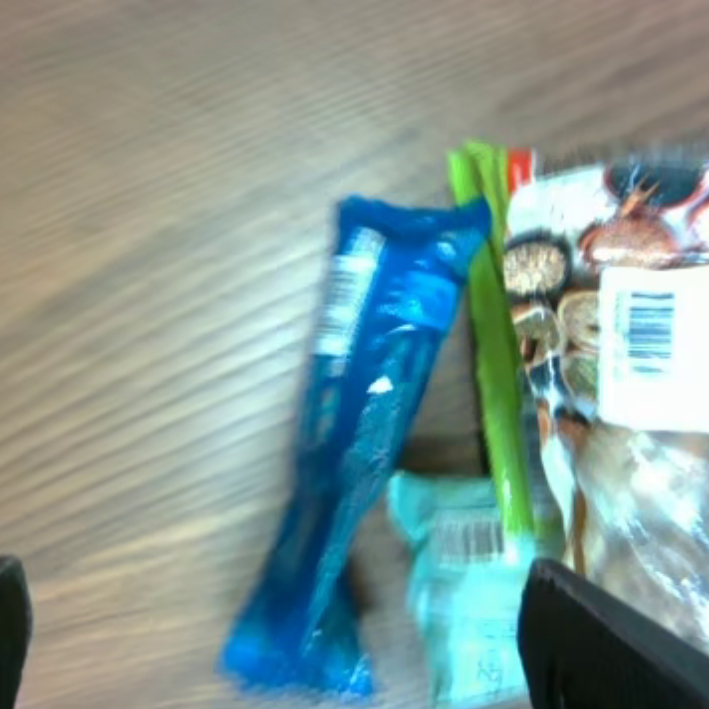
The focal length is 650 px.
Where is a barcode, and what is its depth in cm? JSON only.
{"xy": [650, 307], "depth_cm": 15.9}
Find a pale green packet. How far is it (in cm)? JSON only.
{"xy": [469, 574], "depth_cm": 22.9}
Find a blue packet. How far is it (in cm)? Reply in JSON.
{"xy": [407, 247], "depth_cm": 22.7}
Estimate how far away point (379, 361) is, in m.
0.22
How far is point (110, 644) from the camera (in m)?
0.28
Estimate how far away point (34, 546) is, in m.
0.28
